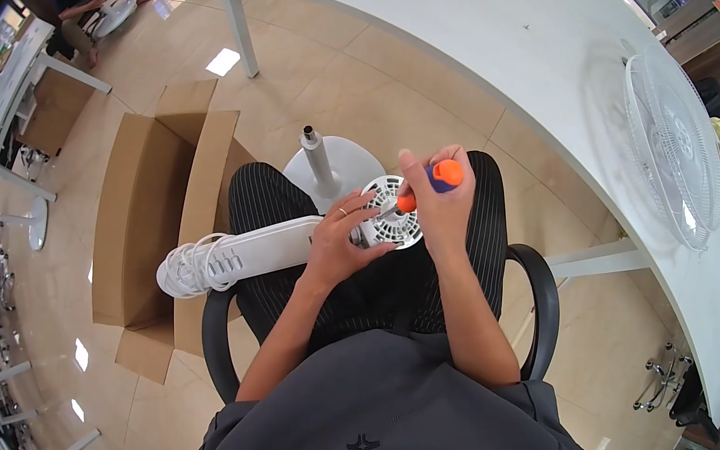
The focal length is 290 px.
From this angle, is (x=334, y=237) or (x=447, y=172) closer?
(x=447, y=172)

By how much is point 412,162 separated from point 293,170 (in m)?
0.93

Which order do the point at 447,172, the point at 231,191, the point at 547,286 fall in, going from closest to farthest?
the point at 447,172 → the point at 547,286 → the point at 231,191

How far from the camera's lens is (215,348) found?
0.40 metres

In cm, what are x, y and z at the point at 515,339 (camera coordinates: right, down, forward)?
(68.0, 49.4, 104.2)

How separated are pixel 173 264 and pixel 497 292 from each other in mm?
569

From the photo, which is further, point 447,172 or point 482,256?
point 482,256

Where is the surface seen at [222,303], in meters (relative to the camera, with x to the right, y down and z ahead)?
(-0.235, 0.130, 0.433)

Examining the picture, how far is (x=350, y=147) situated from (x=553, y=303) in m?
0.94

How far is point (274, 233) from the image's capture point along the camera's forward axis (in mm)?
423

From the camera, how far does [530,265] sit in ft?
1.45

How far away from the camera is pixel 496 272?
1.523ft

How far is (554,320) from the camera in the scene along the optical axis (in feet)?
1.32

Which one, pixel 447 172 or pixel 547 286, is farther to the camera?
pixel 547 286

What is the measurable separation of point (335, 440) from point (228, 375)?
0.27m

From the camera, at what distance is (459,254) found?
11.39 inches

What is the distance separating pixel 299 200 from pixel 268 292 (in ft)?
0.62

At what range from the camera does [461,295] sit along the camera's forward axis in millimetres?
300

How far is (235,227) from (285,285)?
14.8 centimetres

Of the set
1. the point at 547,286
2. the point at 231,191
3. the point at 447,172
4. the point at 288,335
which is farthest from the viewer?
the point at 231,191

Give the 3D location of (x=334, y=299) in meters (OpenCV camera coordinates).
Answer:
(-0.047, 0.135, 0.509)

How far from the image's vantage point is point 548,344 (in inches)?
15.65

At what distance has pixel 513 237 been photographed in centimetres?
109.8
